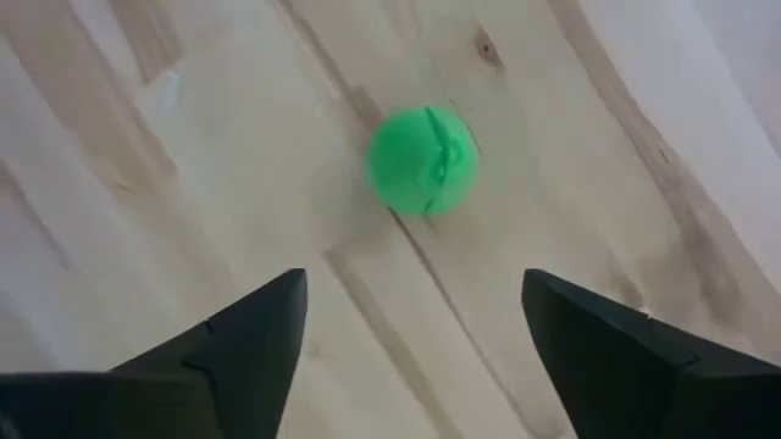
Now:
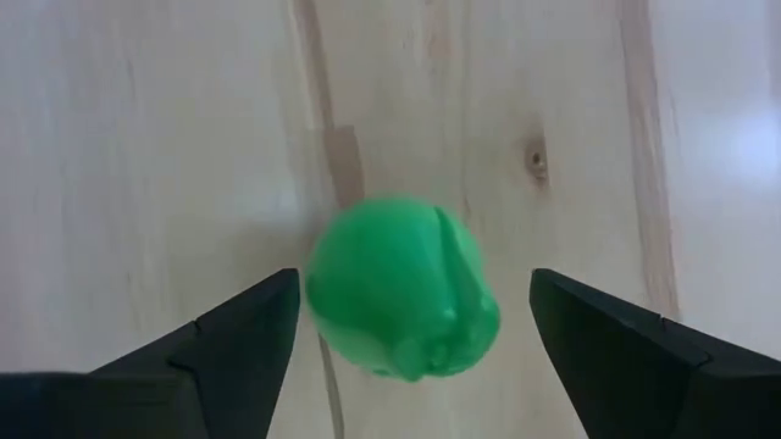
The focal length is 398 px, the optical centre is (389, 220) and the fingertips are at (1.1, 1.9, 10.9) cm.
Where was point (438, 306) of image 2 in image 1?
[434, 148]
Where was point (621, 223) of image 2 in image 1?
[569, 66]
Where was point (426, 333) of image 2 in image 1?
[430, 164]
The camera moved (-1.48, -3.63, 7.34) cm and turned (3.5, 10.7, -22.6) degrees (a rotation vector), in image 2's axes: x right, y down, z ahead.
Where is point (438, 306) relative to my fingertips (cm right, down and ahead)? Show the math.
Match in image 1: (434, 148)
Lens distortion: small
Corrected for the turn = (434, 148) rotated by (-3.5, -10.7, 22.6) degrees = (380, 181)
Parallax in y = 181 - 306 = -125 px
Pixels from centre = 181 - 220 = -39 px
Depth = (focal length × move down - pixels from centre × move ahead) / parallax = (398 × (-3.63) - (-39) × 7.34) / (-125) = (-1444.74 - (-286.26)) / (-125) = -1158.48 / (-125) = 9.3 cm
Right of the camera = (x - centre x) × depth / focal length = (438 - 389) × 9.3 / 398 = 1.1 cm
Down from the camera = (y - centre y) × depth / focal length = (306 - 220) × 9.3 / 398 = 2.0 cm
From the fingertips = (right, down, depth) - fingertips = (1.1, 2.0, 9.3) - (1.1, 1.9, 10.9) = (0.0, 0.1, -1.6) cm
Between the fingers? yes
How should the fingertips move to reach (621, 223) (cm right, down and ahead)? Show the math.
Match in image 1: (569, 66)
Lens distortion: small
Corrected for the turn = (569, 66) rotated by (-3.5, -10.7, 22.6) degrees = (521, 162)
Parallax in x = 521 - 621 = -100 px
Pixels from centre = 521 - 389 = 132 px
Depth = (focal length × move right - pixels from centre × move ahead) / parallax = (398 × (-1.48) - 132 × 7.34) / (-100) = (-589.04 - 968.88) / (-100) = -1557.92 / (-100) = 15.6 cm
Right of the camera = (x - centre x) × depth / focal length = (621 - 389) × 15.6 / 398 = 9.1 cm
Down from the camera = (y - centre y) × depth / focal length = (223 - 220) × 15.6 / 398 = 0.1 cm
From the fingertips = (right, down, depth) - fingertips = (9.1, 0.1, 15.6) - (1.1, 1.9, 10.9) = (8.0, -1.8, 4.7) cm
Between the fingers? no
